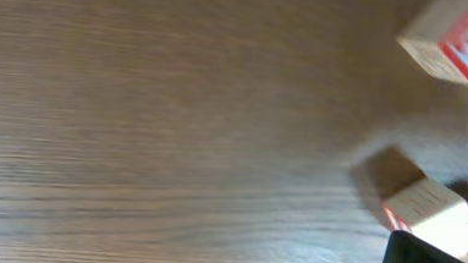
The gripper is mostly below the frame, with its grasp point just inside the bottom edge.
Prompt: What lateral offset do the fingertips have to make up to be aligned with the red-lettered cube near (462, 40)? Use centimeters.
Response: 12.2 to the right

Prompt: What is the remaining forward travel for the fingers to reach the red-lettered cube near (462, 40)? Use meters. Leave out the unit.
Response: 0.104

